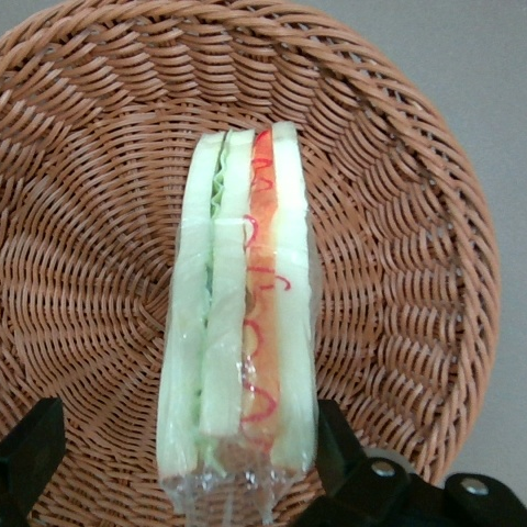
> Can you see if the sandwich at (x=237, y=317) is left of the fingertips? (yes/no)
No
> Is moving up or moving down in the wrist cam view what aims the gripper at the sandwich at (x=237, y=317)?
Up
